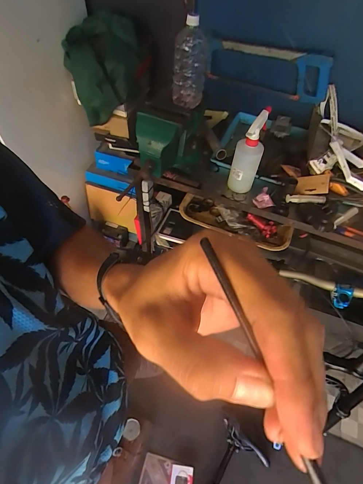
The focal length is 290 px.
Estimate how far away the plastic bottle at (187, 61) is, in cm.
75.1
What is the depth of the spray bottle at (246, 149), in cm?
77.2
